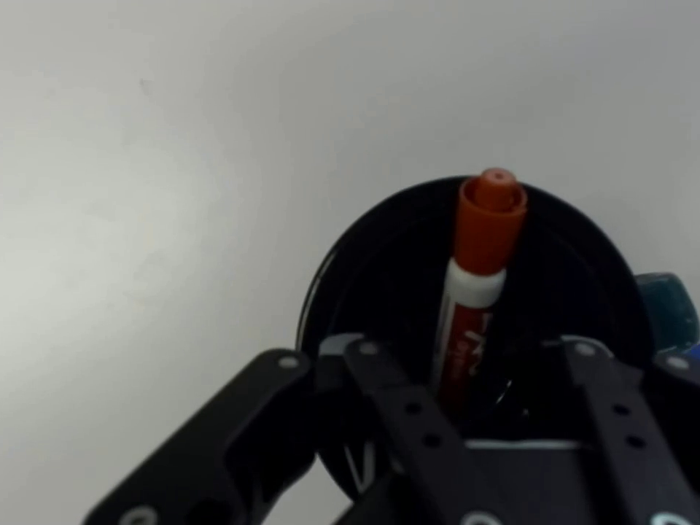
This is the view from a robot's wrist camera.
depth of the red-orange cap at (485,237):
142 mm
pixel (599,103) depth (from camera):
257 mm
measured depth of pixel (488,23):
257 mm
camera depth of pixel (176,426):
235 mm
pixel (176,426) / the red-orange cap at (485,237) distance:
166 mm
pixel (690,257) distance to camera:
254 mm
